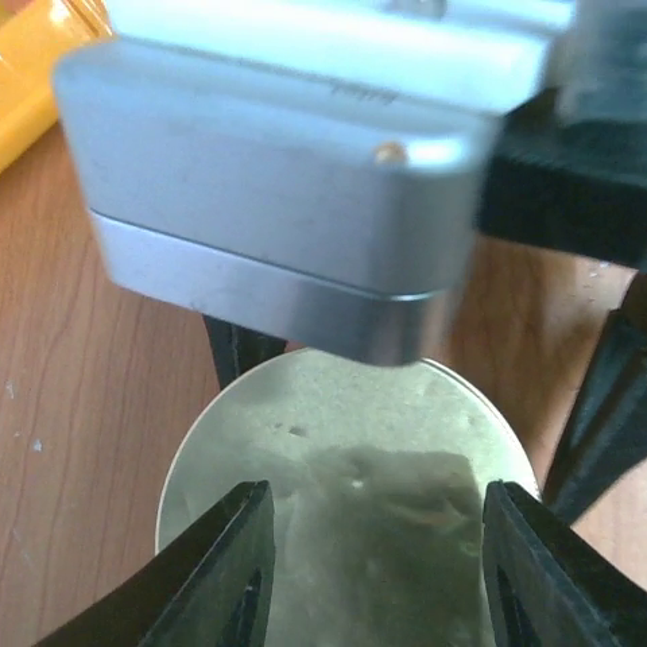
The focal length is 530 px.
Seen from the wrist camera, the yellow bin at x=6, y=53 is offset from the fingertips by 12.5 centimeters to the left.
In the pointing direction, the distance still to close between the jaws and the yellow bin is 12.3 centimeters.
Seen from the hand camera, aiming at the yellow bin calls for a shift up.
